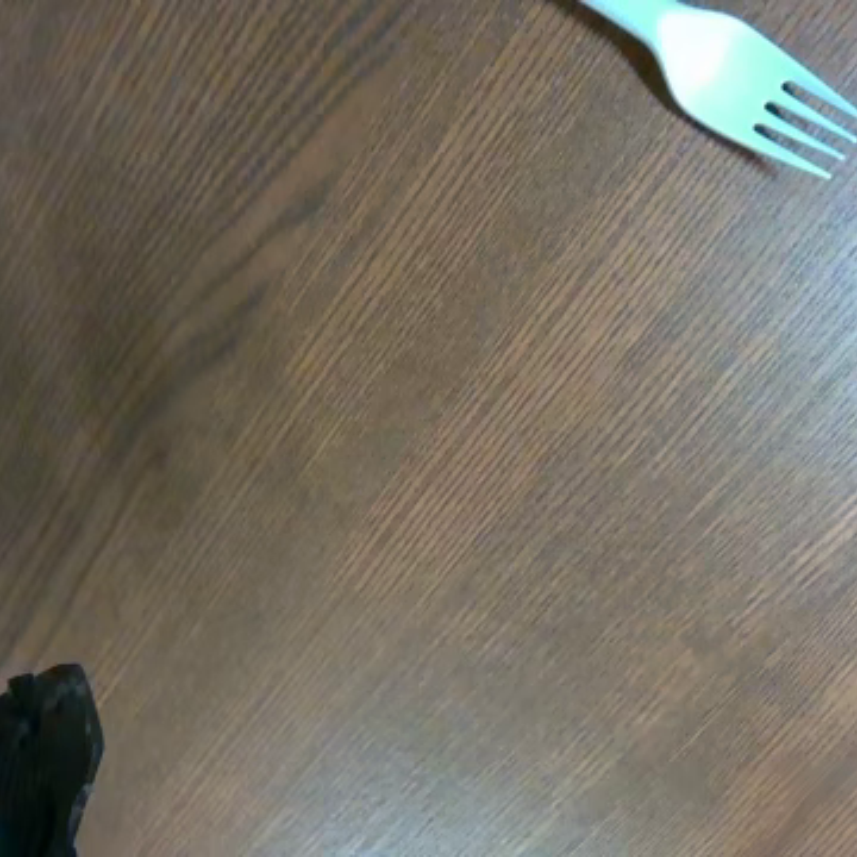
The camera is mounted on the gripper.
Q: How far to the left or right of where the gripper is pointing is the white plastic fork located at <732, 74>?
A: 0.069m right.
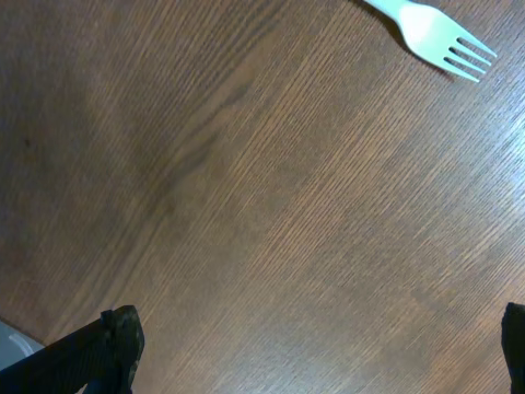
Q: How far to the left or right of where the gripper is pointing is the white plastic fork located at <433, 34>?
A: 0.069m right.
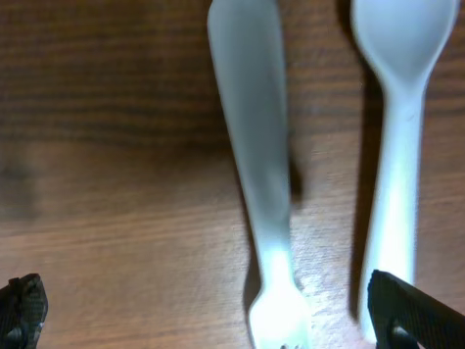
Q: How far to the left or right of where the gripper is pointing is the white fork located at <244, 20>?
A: 0.014m right.
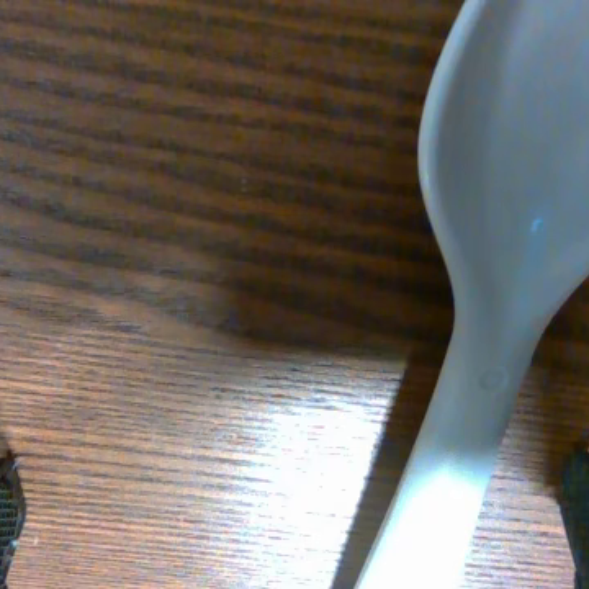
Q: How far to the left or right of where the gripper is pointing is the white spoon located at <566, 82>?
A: 0.036m right.
